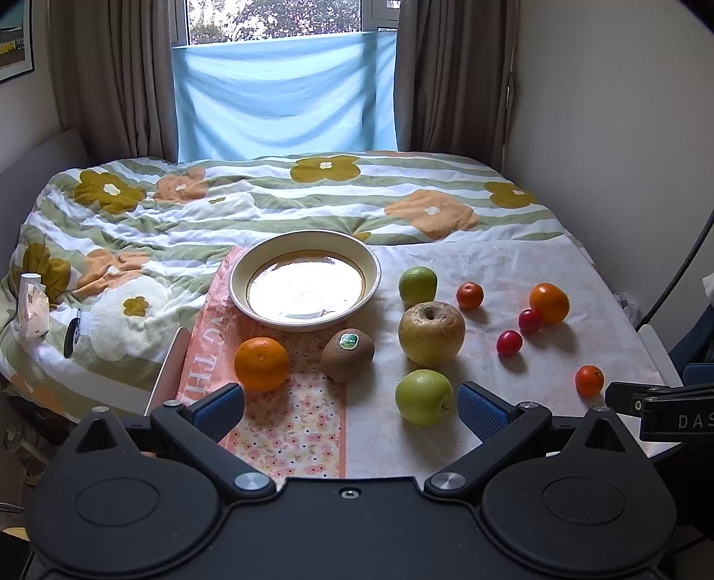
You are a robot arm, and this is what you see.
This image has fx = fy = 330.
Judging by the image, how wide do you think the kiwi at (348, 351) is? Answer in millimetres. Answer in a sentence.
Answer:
The span of the kiwi at (348, 351) from edge to edge is 61 millimeters.
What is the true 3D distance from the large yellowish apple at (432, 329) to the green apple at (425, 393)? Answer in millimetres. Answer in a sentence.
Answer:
The large yellowish apple at (432, 329) and the green apple at (425, 393) are 68 millimeters apart.
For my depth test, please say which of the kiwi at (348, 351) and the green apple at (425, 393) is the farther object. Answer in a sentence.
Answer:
Of the kiwi at (348, 351) and the green apple at (425, 393), the one with the larger depth is the kiwi.
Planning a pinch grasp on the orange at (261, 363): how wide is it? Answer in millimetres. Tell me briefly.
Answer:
The width of the orange at (261, 363) is 57 millimeters.
